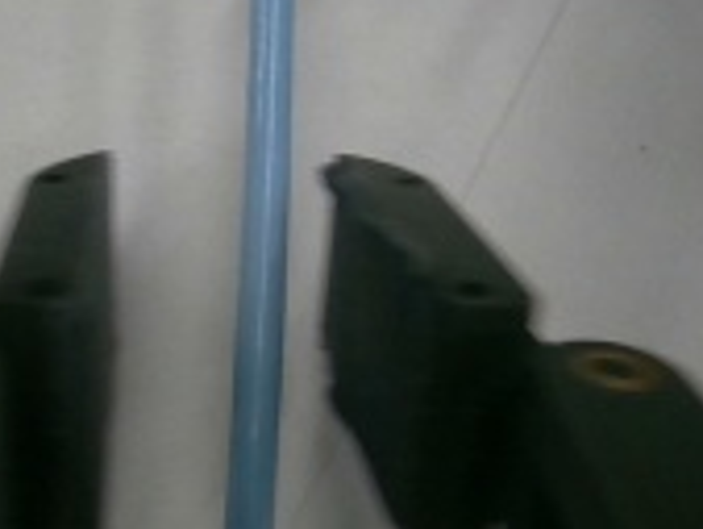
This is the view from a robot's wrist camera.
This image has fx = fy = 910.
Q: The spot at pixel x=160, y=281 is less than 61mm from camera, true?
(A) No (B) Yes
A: (A)
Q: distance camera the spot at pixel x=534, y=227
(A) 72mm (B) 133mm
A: (B)
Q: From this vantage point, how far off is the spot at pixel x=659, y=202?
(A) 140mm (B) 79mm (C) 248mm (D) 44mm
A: (A)
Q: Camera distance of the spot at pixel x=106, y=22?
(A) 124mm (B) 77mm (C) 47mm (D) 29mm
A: (A)
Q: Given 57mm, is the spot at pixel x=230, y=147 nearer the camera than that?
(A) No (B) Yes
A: (A)
